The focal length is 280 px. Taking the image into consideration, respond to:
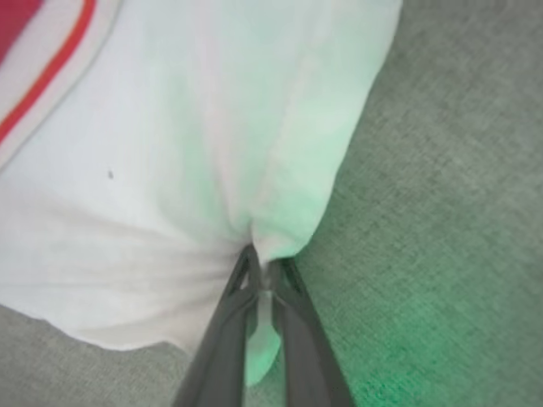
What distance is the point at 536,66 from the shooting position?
6.9 cm

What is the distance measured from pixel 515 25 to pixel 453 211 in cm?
4.8

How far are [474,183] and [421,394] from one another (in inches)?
2.56

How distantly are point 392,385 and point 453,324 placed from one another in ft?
0.087

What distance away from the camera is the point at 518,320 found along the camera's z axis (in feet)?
0.264

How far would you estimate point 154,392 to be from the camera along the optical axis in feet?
0.304

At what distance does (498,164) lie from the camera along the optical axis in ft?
0.242

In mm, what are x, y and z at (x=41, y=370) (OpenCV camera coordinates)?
(-82, 59, 93)

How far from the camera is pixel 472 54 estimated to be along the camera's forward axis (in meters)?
0.071

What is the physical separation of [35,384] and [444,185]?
0.491 ft

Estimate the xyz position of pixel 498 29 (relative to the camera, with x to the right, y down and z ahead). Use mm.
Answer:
(55, -42, 68)

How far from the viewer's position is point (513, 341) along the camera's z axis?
0.082 m

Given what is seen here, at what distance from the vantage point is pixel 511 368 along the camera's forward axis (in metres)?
0.084

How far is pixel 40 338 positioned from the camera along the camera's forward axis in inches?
3.59

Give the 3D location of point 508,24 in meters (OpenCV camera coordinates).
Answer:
(0.057, -0.043, 0.068)

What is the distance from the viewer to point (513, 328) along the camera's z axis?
8.1cm
